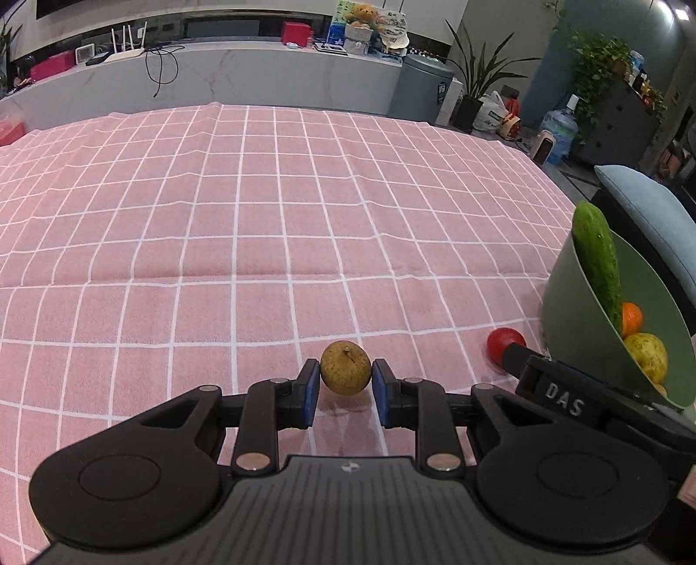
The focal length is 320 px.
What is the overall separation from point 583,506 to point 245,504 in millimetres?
62

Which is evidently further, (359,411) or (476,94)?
(476,94)

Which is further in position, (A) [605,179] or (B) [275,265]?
(A) [605,179]

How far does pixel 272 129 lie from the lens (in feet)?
1.207

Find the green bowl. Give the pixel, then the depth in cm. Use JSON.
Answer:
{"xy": [566, 300], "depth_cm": 20.0}

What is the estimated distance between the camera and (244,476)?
0.183 ft

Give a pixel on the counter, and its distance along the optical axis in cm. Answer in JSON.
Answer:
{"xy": [261, 217], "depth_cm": 25.9}

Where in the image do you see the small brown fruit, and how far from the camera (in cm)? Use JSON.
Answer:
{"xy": [346, 367], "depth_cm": 14.8}

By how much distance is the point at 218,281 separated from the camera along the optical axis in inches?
8.28

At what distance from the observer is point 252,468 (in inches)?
2.27

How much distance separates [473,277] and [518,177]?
314 millimetres

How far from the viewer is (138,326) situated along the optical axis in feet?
0.570

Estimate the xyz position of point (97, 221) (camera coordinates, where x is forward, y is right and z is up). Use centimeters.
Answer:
(21.7, -22.3, 6.1)

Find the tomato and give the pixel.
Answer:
(500,341)

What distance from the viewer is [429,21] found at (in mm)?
1347

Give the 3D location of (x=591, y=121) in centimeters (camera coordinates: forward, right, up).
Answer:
(173.9, 187.5, 130.9)

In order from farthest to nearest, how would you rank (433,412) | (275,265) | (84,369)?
(275,265) > (84,369) > (433,412)

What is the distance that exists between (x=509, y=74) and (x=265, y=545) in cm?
203.3

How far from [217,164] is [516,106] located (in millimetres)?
2347

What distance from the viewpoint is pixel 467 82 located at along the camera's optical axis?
5.182 feet

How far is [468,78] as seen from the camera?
5.122 ft

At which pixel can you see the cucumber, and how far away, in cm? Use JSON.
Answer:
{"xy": [596, 257], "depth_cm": 18.8}
